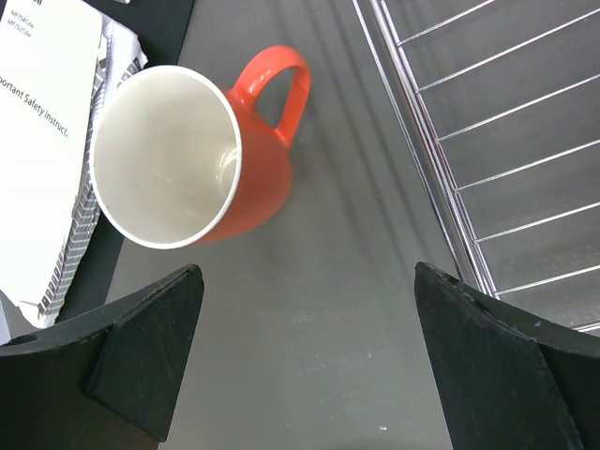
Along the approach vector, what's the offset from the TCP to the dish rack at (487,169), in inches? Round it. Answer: 3 in
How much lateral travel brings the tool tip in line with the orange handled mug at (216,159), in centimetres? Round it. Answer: left: 7 cm
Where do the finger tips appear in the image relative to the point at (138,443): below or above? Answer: above
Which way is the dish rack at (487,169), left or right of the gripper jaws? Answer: right
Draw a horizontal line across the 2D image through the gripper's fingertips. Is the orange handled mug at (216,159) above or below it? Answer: above
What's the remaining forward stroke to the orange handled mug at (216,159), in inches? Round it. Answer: 5 in
